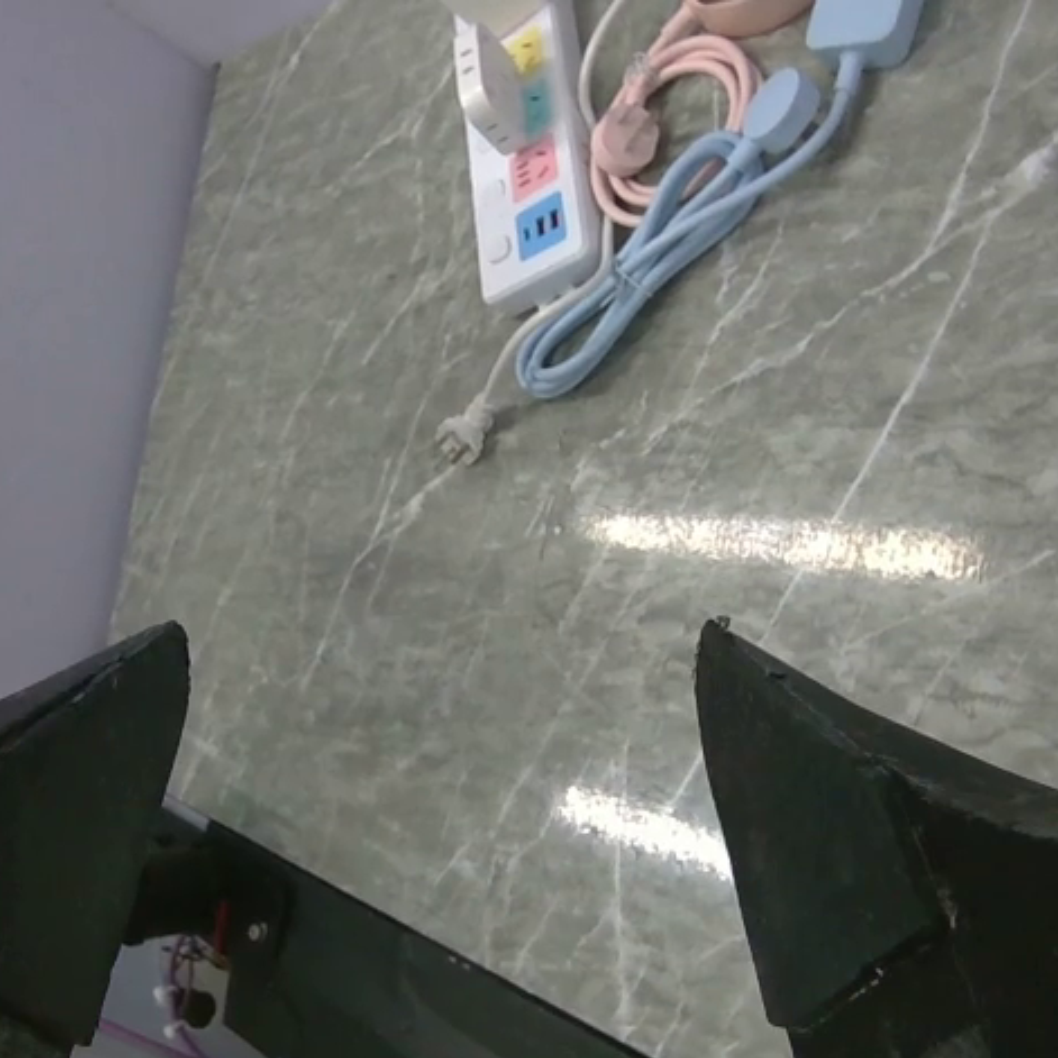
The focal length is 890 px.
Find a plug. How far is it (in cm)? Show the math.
Location: (863, 34)
Edge pixels: (807, 34), (913, 34)
Span in the image = 913 - 807 = 106 px
Actual span ≈ 4.7 cm
Distance = focal length * actual span / span in the image = 890 * 4.7 / 106 = 39.5 cm
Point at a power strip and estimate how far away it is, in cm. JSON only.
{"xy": [533, 207], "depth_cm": 52.8}
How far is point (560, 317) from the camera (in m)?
0.525
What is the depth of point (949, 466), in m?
0.383
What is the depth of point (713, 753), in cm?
13.7
